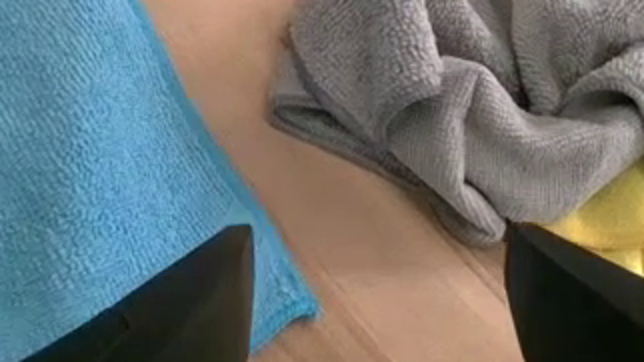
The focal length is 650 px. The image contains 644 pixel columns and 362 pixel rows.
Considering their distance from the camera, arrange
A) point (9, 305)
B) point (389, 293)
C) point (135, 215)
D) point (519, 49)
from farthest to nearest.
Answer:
1. point (519, 49)
2. point (389, 293)
3. point (135, 215)
4. point (9, 305)

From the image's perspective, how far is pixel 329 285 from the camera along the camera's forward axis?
23.2 centimetres

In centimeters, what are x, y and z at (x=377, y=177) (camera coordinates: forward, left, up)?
(25.7, -2.2, 0.2)

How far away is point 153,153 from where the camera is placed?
8.70 inches

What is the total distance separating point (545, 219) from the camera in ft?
0.813

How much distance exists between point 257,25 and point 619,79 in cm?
14.3

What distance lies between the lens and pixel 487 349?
0.243 meters

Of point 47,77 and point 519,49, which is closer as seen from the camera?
point 47,77

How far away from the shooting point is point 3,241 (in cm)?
19.2

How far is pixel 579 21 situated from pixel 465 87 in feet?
0.250

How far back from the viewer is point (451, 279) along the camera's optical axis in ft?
0.822

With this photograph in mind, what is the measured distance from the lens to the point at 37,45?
0.227 meters

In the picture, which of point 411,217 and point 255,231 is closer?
point 255,231

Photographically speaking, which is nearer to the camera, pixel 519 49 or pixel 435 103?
pixel 435 103

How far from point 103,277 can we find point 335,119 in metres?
0.100

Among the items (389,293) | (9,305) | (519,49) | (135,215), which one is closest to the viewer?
(9,305)

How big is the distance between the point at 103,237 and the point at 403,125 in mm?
108

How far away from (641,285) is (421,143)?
151 millimetres

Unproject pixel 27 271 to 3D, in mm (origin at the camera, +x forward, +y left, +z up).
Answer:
(190, 85, -26)

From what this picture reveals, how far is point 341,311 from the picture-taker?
0.229 metres

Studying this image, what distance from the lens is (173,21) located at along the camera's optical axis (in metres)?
0.252

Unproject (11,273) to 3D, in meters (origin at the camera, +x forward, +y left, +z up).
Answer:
(0.190, 0.090, -0.026)

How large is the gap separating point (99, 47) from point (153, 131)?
0.039m
